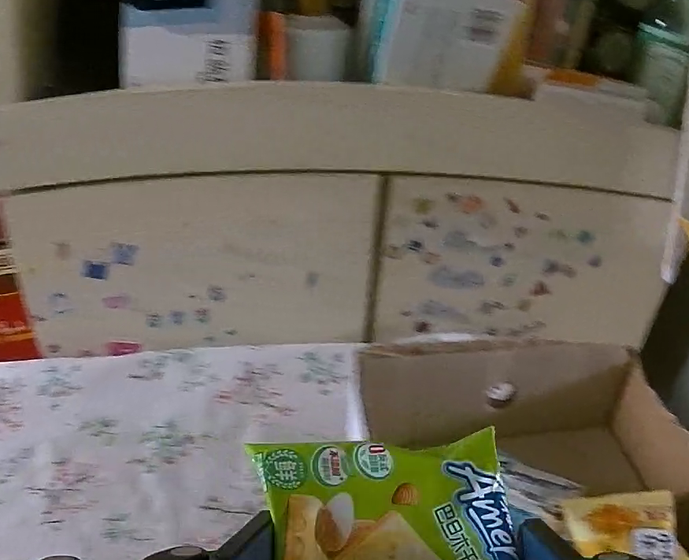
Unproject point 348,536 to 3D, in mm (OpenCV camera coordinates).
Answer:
(0, 59, 126)

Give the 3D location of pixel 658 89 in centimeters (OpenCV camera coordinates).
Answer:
(23.5, -15.9, 39.4)

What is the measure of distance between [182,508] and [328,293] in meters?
0.18

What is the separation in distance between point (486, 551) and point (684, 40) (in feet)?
1.37

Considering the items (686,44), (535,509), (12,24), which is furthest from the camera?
(686,44)

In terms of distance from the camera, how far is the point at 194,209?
0.37 metres

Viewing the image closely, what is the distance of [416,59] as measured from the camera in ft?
1.12

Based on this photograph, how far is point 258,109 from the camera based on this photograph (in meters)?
0.34

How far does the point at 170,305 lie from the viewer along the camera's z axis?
40.8 centimetres

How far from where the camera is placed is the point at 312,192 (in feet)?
1.24

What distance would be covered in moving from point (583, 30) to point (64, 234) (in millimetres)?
404

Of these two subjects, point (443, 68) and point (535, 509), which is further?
point (443, 68)

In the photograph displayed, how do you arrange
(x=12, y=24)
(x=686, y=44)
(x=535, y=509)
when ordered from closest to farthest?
(x=535, y=509), (x=12, y=24), (x=686, y=44)

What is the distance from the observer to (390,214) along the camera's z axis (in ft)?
1.29

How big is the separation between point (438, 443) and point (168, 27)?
307 mm

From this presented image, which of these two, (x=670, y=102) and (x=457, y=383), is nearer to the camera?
(x=457, y=383)

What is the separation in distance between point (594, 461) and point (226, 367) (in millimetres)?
260

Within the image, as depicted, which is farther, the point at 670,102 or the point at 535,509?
the point at 670,102

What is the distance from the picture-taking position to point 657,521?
248 millimetres

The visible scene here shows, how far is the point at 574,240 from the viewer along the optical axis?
41.9 centimetres

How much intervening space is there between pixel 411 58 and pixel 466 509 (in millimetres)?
284

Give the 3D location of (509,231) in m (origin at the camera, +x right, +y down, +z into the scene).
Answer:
(0.116, -0.037, 0.409)

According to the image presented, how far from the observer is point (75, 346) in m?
0.41
